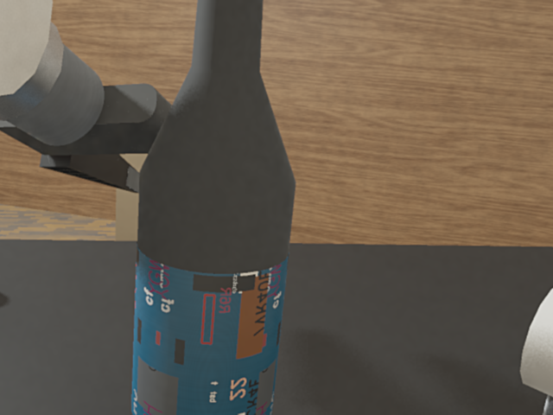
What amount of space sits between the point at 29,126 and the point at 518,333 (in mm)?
476

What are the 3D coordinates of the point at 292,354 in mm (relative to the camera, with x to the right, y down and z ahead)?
(13, 121, 516)

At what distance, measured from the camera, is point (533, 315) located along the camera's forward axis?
64.4 cm

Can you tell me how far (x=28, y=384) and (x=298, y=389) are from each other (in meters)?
0.196

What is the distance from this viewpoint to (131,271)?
2.131ft

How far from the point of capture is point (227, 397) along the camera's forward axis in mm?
298

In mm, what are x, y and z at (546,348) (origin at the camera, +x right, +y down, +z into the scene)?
(128, 67, 304)

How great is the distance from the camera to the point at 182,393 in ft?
0.966

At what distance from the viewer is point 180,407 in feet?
0.974

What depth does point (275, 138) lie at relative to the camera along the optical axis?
28.7 cm

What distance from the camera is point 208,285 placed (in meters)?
0.279

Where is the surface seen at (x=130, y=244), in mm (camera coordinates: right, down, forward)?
(-171, 43, 725)

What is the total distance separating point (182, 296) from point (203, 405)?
5.7 centimetres

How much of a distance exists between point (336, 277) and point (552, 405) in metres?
0.377

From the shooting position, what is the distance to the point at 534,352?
30.8 centimetres

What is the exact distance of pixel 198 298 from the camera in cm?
28.0

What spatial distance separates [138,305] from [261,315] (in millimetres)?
61
